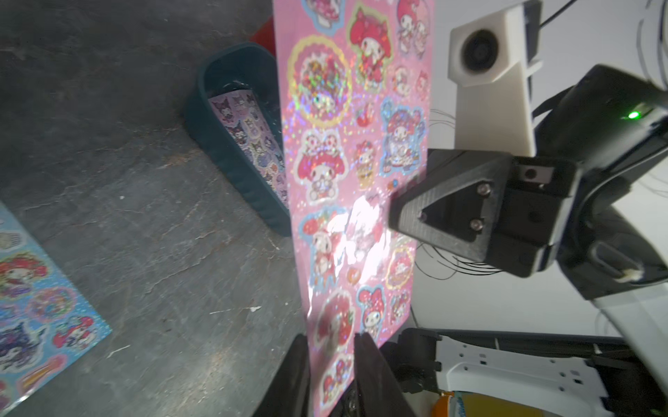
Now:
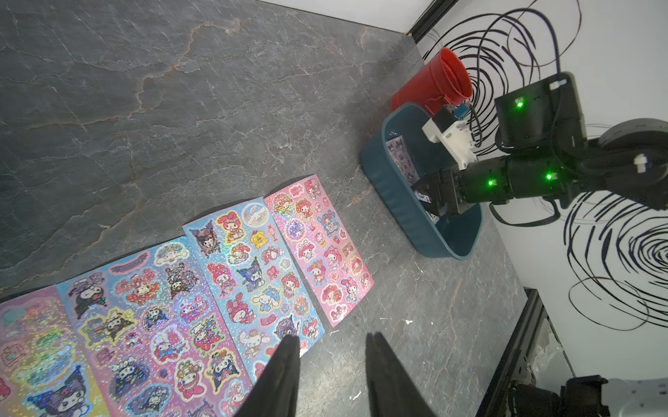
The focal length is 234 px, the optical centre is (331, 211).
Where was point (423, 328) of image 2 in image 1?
[274, 312]
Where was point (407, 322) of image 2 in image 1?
[253, 309]
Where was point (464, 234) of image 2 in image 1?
hidden
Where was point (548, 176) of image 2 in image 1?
moved
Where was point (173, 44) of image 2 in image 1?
out of view
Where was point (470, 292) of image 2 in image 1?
hidden
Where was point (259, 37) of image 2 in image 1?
out of view
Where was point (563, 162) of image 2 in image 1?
moved
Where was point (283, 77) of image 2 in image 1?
out of view
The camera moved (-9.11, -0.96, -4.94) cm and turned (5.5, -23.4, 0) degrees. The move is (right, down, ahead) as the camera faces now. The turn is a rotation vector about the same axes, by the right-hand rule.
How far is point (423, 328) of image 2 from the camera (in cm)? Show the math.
Match in image 1: (274, 312)
Lens distortion: small, but non-square pixels can throw off triangulation
Estimated depth ≈ 36.7 cm
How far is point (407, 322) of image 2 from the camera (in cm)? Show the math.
Match in image 1: (253, 309)
Lens distortion: small
With the camera's turn undone = (253, 309) rotated by (-5.5, 23.4, 0) degrees = (350, 331)
Parallax in x = 350 - 407 = -57 px
Pixels from centre = 350 - 331 = 19 px
Depth = (focal length * move right - pixels from centre * move ahead) / parallax = (234 * (-9.11) - 19 * (-4.94)) / (-57) = (-2131.74 - (-93.86)) / (-57) = -2037.88 / (-57) = 35.8 cm
